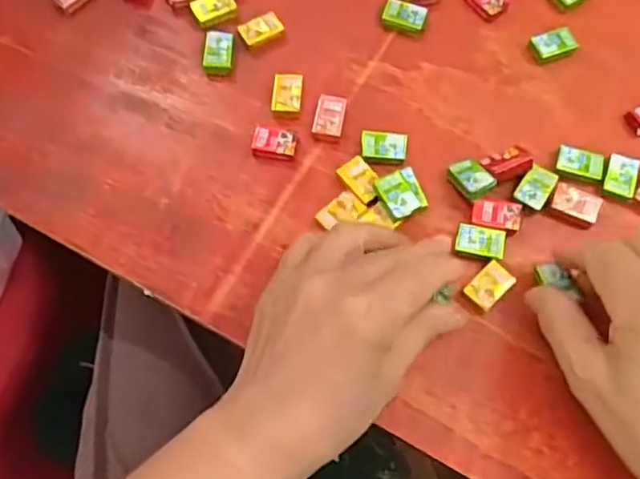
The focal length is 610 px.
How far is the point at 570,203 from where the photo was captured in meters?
0.336

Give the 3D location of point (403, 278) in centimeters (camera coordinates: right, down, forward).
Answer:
(3.8, 1.8, 27.5)

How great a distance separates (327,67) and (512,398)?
0.708 ft

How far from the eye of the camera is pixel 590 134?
352 millimetres

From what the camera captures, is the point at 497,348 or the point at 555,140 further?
the point at 555,140

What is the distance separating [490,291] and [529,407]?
2.38 inches

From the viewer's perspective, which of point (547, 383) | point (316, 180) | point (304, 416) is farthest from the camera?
point (316, 180)

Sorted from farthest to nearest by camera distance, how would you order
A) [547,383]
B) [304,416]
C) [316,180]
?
[316,180], [547,383], [304,416]

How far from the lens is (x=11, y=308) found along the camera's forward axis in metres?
0.634

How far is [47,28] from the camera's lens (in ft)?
1.237

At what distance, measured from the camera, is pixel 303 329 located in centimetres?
25.6

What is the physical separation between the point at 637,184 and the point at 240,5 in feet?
0.849

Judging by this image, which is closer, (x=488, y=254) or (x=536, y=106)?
(x=488, y=254)

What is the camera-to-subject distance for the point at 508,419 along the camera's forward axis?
0.305 metres

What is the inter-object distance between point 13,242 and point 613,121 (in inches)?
22.11

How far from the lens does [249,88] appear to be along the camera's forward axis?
365 millimetres

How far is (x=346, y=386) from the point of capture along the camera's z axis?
25.7 cm

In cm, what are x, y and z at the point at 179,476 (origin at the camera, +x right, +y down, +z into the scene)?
(-5.9, 9.9, 25.5)

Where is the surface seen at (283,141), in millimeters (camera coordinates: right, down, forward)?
(-21, -56, 349)

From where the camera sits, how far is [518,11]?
1.260ft

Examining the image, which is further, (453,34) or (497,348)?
(453,34)

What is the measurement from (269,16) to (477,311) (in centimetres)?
21.6

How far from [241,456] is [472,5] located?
0.300 meters
